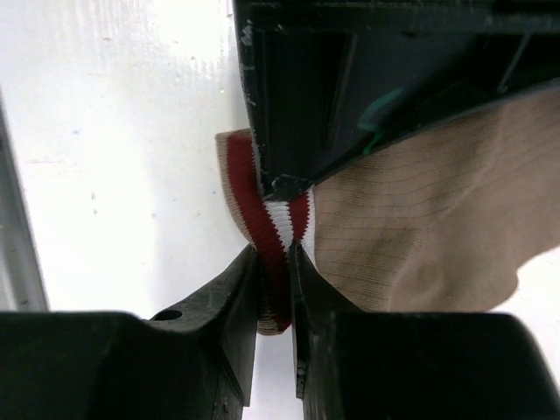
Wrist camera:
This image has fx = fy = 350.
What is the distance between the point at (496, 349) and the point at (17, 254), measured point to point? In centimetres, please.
21 centimetres
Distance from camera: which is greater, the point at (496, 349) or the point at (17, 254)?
The point at (17, 254)
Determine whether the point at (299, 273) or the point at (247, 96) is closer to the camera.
The point at (247, 96)
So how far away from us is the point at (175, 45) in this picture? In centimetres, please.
14 centimetres
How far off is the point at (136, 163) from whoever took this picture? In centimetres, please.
15 centimetres
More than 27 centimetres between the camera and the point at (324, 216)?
Nope
